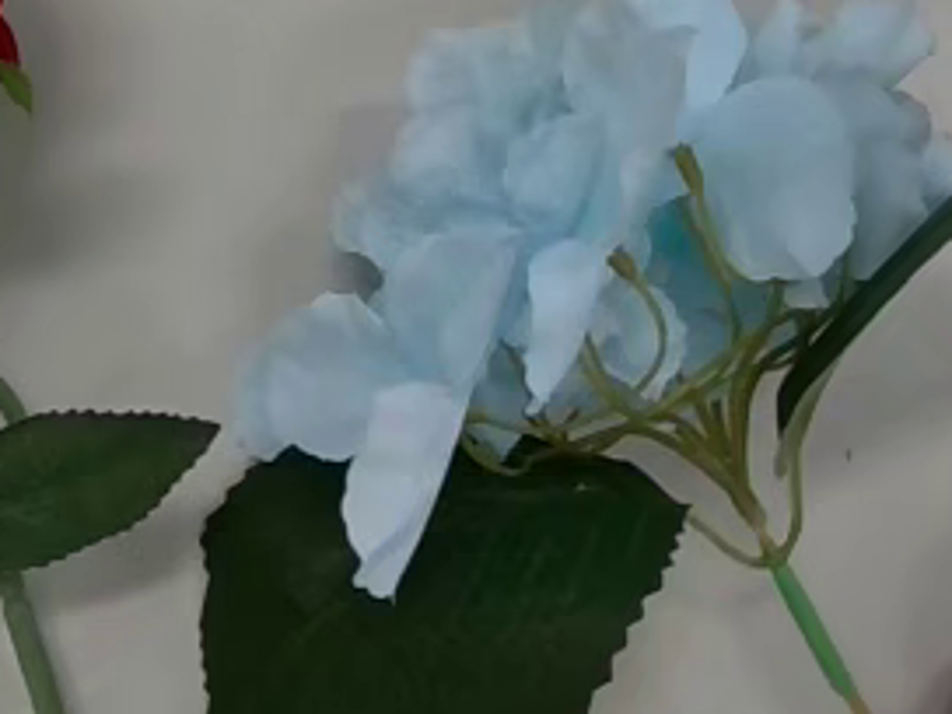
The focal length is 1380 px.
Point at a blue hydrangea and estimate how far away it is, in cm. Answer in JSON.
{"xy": [544, 211], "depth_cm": 23.3}
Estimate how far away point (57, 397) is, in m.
0.28
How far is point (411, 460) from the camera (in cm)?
22.7
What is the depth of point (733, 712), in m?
0.30
